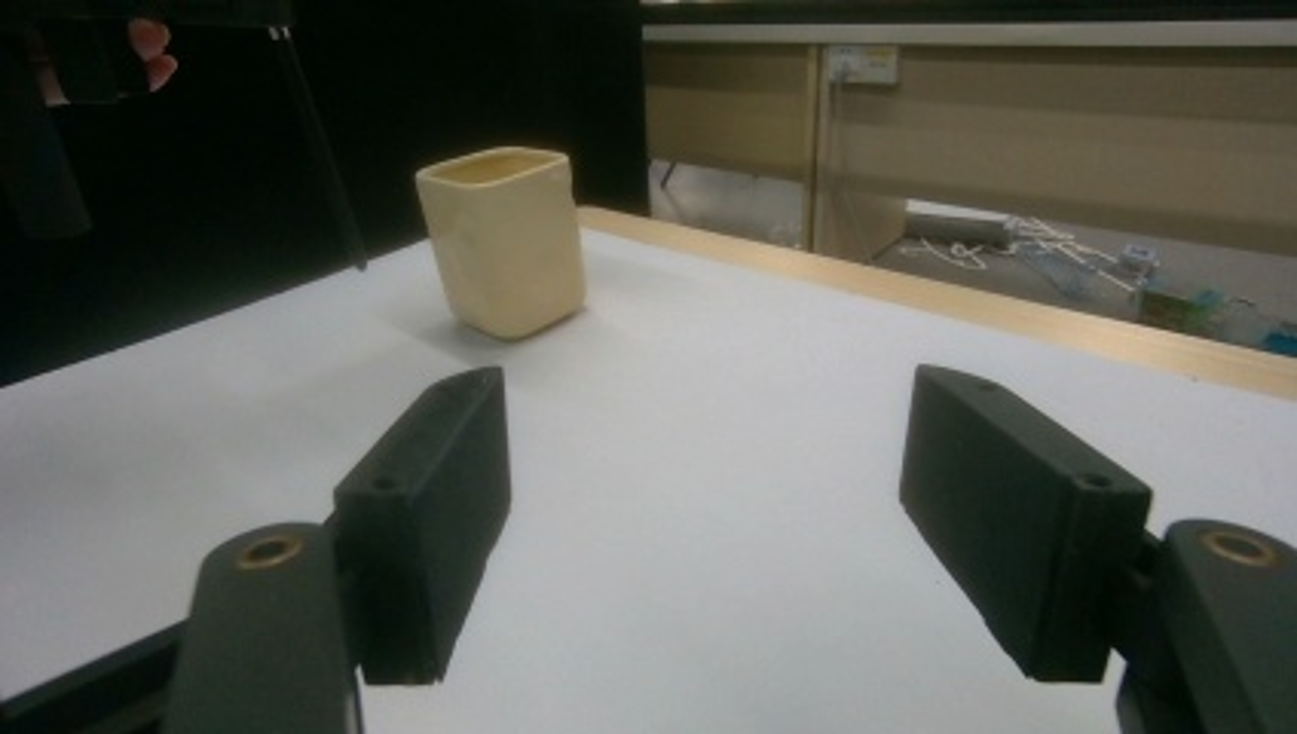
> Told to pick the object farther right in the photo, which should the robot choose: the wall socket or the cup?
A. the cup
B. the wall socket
B
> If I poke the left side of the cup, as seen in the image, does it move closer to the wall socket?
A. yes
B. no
A
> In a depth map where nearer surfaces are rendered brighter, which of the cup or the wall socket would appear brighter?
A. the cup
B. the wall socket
A
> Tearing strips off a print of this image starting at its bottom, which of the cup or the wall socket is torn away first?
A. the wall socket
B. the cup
B
